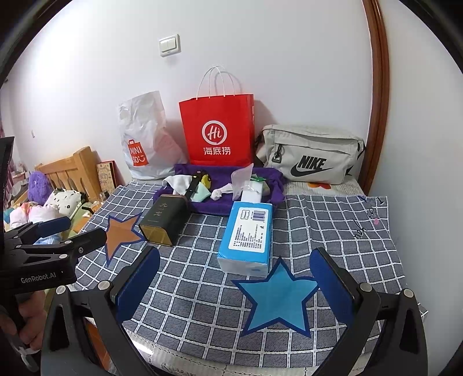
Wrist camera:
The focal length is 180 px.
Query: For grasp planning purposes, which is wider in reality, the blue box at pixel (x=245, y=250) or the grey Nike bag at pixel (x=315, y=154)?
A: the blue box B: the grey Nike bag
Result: B
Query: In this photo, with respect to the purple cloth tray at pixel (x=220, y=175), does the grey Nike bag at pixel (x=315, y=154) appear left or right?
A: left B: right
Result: B
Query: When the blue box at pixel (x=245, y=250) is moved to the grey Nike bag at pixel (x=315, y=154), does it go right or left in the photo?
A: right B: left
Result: A
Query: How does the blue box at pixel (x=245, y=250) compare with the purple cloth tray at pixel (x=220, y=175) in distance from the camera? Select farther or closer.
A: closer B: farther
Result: A
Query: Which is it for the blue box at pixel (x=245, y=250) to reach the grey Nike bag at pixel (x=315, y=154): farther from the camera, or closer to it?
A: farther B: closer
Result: A
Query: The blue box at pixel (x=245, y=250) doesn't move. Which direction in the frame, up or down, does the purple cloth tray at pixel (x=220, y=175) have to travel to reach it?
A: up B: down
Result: B
